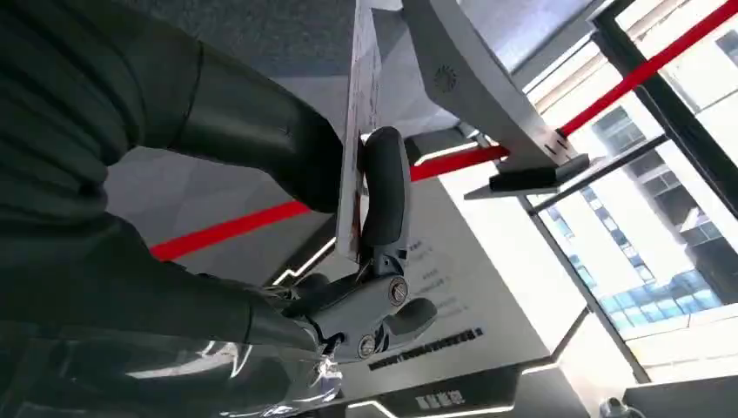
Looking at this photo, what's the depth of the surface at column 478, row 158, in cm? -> ~115.7 centimeters
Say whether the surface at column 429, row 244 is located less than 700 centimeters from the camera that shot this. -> yes
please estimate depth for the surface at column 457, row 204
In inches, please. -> ~120.7 inches
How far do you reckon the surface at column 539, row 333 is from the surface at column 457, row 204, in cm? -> ~115.2 centimeters
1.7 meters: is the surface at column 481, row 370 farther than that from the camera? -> yes
